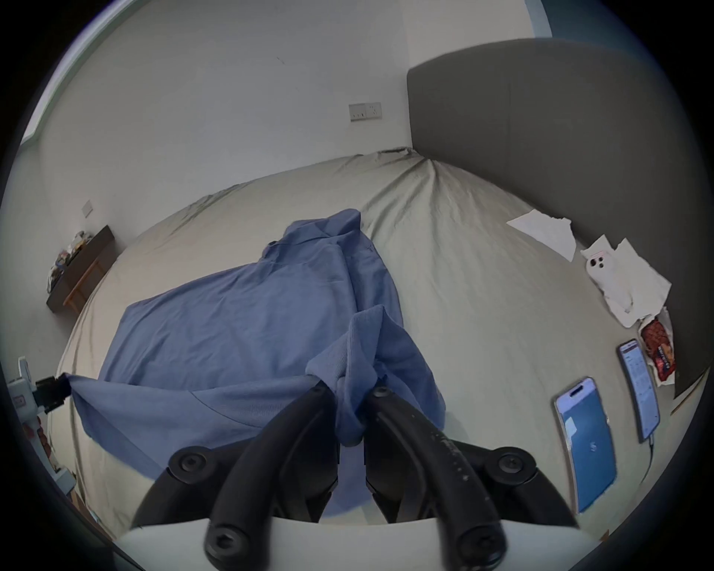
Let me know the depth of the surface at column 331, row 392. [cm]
8.9 centimetres.
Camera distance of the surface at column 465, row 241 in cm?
34.1 centimetres.
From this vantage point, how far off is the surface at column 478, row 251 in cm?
31.5 centimetres.
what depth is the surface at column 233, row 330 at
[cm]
26.3 centimetres.
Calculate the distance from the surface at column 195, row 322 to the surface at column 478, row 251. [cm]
49.0 centimetres.
